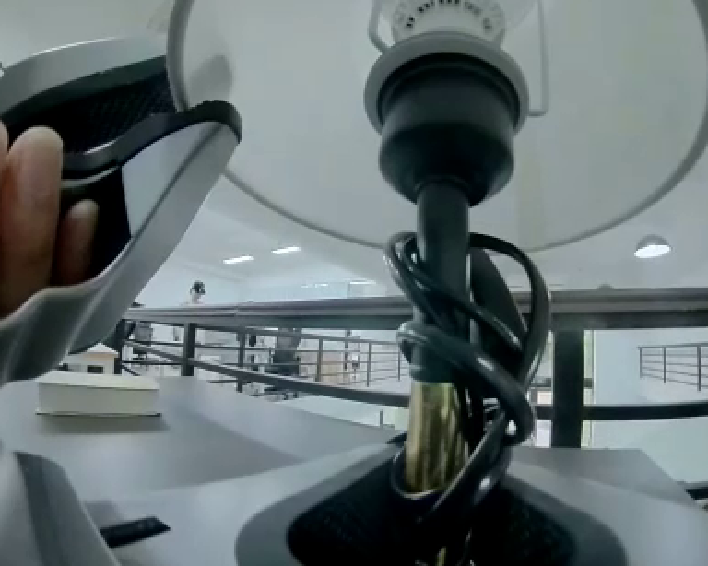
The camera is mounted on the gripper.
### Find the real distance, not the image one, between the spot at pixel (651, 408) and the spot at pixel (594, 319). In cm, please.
21.2

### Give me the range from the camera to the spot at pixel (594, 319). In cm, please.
37.0

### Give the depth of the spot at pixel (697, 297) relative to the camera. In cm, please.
25.0

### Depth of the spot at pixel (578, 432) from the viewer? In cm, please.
34.5

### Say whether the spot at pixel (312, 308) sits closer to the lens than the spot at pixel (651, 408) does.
No

